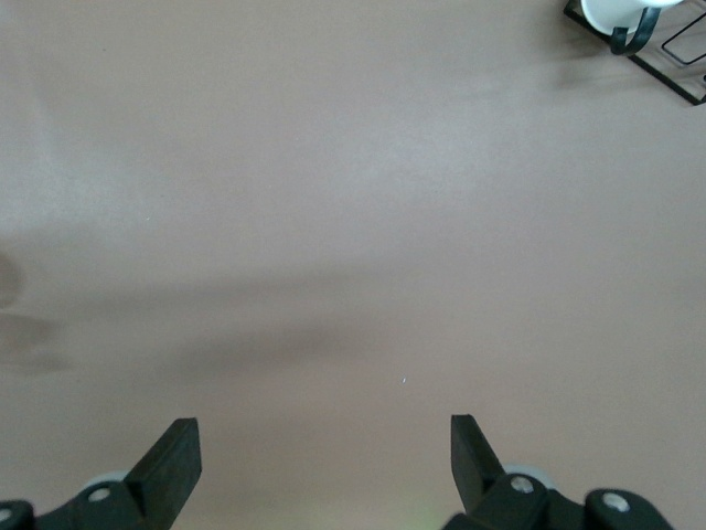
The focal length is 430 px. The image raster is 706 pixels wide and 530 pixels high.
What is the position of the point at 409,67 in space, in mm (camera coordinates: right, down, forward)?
(72, -266, 569)

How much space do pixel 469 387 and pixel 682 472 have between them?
35.5cm

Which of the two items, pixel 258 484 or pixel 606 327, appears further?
pixel 258 484

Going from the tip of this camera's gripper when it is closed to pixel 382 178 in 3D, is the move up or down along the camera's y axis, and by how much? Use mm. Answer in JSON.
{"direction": "up", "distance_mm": 182}

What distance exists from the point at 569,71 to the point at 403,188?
0.883 ft

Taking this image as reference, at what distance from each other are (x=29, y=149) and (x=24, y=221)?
101 mm

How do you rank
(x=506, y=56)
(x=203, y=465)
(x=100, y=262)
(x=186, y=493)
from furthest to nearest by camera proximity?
1. (x=203, y=465)
2. (x=100, y=262)
3. (x=506, y=56)
4. (x=186, y=493)

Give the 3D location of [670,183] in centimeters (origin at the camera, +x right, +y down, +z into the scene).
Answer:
(43.4, -11.4, 58.4)

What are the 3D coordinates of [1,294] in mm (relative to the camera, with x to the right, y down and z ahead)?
(-521, 40, 621)

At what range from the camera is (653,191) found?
586mm

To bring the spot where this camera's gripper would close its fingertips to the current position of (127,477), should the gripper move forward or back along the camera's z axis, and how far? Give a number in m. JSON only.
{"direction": "back", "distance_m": 0.049}

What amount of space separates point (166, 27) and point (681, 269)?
0.787m

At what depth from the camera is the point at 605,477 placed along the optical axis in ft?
2.132

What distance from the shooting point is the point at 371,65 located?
22.41 inches

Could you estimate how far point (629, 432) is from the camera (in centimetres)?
63.8

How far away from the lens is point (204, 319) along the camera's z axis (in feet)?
2.044

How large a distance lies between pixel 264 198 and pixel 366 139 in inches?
6.43

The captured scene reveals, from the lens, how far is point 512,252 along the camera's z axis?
0.602 m

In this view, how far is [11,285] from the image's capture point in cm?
61.8

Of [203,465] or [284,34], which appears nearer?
[284,34]

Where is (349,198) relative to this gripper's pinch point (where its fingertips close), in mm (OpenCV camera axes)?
(2, -155, 432)

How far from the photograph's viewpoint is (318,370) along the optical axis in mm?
632

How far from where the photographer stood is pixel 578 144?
0.579m

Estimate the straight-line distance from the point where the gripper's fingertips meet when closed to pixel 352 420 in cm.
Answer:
50.9

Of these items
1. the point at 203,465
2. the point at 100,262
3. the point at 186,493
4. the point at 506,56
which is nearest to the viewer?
the point at 186,493

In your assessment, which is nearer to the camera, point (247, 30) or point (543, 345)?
point (247, 30)

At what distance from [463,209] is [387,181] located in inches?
4.45
